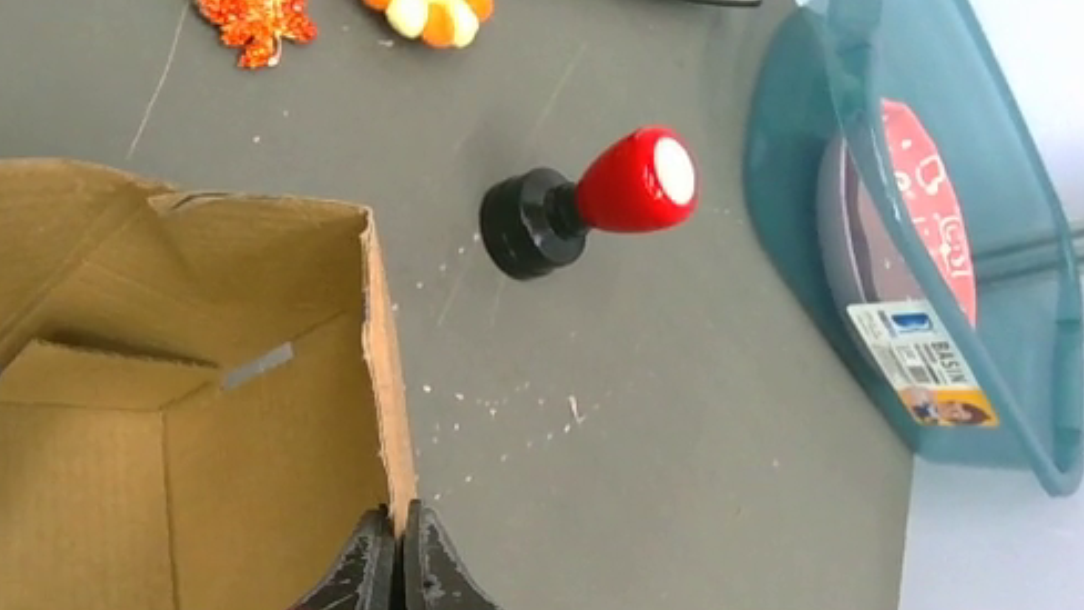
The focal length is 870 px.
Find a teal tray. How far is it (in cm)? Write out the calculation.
Pixel: (927, 56)
Edges: (809, 2), (1027, 468)
Span in pixels = √((1027 - 809)² + (468 - 2)²) = 514 px
Actual span ≈ 32.4 cm
Depth = focal length × actual span / span in pixels = 870 × 32.4 / 514 = 54.8 cm
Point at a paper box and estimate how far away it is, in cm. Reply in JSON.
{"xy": [174, 362], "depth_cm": 20.1}
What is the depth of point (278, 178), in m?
0.28
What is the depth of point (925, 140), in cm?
60.5
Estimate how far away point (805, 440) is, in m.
0.50
